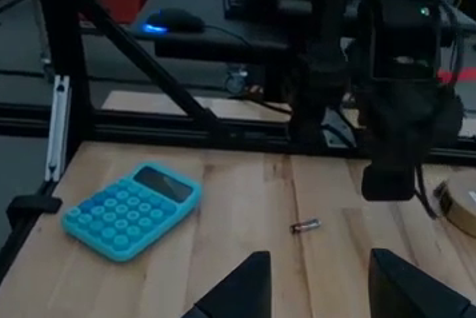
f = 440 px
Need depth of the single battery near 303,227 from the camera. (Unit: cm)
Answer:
57.5
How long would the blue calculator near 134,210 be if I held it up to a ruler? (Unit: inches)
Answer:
6.3
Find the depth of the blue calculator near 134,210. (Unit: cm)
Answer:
53.8
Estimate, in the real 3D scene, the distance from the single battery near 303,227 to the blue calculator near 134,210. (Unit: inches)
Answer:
8.5
